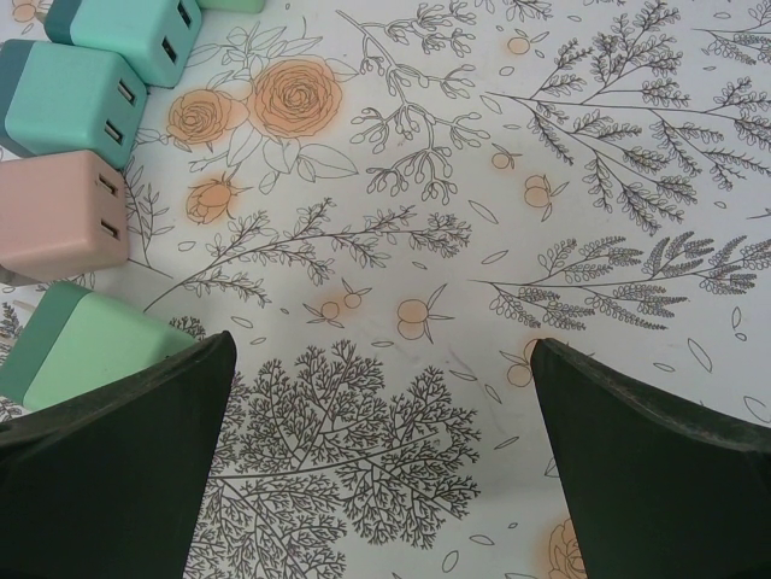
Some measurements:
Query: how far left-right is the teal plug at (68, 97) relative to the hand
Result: Left: 12 centimeters
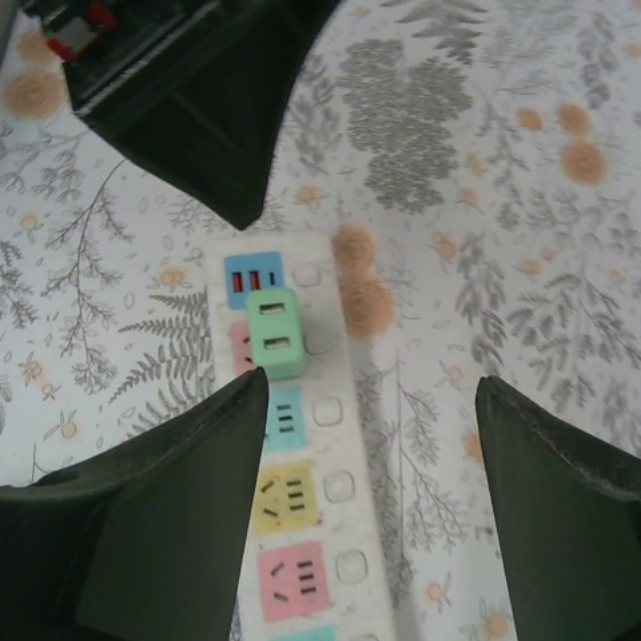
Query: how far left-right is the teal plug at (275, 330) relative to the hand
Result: Left: 5 centimeters
